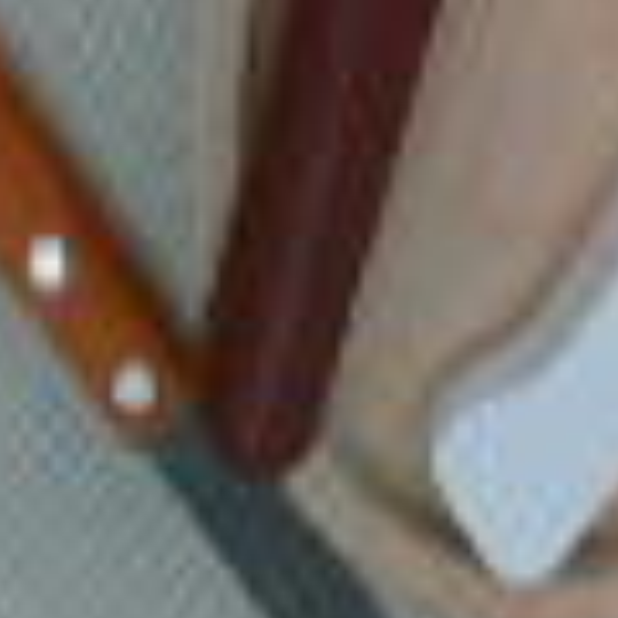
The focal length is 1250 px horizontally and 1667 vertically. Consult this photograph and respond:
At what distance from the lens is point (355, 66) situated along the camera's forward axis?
0.18m

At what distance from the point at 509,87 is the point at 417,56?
2.7 centimetres

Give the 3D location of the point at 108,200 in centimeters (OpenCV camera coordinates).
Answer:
(-3.4, -1.4, 21.0)

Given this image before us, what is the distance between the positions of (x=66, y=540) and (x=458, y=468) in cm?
7.3

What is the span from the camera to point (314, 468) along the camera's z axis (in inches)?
8.16

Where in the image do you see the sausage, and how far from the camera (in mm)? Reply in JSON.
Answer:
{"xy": [365, 25], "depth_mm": 176}

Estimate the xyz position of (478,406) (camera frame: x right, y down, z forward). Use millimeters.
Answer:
(27, 12, 206)

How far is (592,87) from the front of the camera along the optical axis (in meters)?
0.20

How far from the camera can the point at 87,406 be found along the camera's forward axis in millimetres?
222

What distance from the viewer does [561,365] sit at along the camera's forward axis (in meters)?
0.20

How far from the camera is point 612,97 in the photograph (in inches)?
8.02

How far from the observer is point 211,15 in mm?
188

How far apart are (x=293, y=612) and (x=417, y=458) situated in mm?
35

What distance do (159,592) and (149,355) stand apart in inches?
1.63

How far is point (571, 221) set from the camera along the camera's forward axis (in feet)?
0.68
